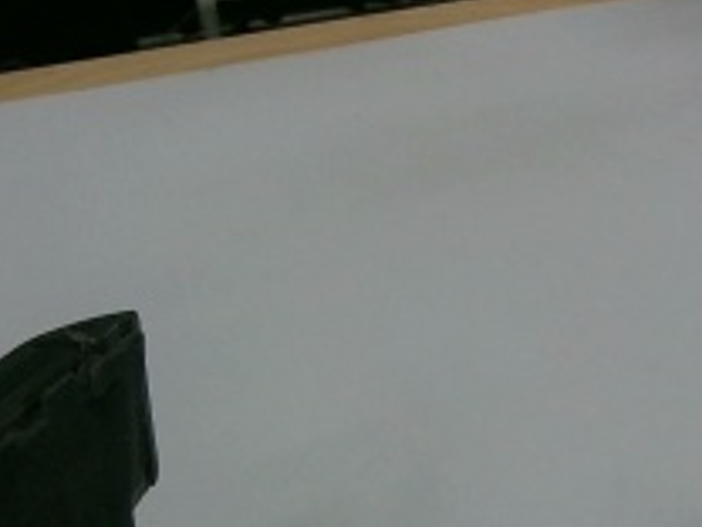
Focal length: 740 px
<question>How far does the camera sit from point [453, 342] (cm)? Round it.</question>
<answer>It's about 23 centimeters away.</answer>
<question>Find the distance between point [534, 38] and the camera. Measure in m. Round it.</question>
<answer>Roughly 0.43 meters from the viewpoint.</answer>
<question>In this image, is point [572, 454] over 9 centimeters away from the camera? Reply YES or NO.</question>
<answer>YES</answer>
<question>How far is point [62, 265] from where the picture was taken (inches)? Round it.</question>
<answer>Approximately 11 inches.</answer>
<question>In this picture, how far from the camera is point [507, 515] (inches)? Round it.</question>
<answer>7 inches, roughly.</answer>
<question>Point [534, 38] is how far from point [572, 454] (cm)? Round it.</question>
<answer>~30 centimeters</answer>
